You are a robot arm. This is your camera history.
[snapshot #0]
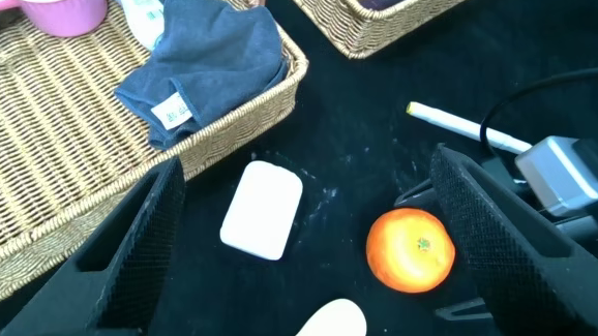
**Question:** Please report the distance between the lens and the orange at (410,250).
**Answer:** 28.4 cm.

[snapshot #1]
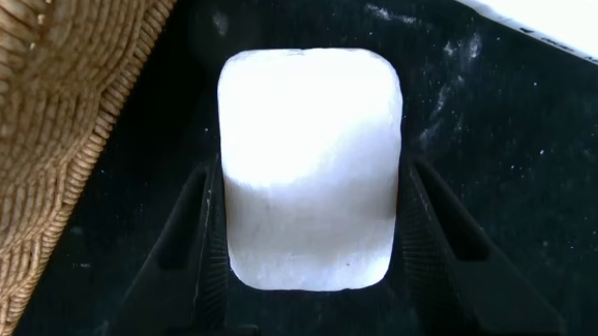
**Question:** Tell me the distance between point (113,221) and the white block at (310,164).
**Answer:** 9.0 cm.

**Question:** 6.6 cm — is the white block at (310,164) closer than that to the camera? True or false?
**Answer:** False.

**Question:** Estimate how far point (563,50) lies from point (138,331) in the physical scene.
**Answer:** 15.9 cm.

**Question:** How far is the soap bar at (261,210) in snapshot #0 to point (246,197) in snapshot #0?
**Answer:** 1.9 cm.

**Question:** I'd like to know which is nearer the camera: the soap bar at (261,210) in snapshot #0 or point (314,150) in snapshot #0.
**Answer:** The soap bar at (261,210) in snapshot #0.

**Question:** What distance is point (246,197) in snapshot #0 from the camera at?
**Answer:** 30.6 cm.

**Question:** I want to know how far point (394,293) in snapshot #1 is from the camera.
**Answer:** 14.8 cm.

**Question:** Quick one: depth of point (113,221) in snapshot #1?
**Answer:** 13.4 cm.

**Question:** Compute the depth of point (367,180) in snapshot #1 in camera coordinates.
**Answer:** 10.4 cm.

